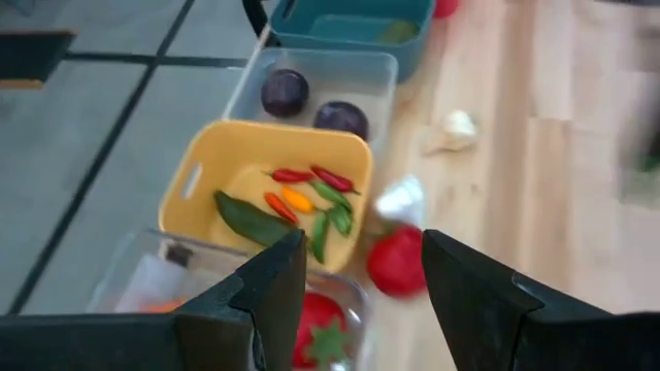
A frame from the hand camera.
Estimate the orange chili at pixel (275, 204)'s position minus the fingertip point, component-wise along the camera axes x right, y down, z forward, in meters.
(-0.078, -0.001, 0.285)

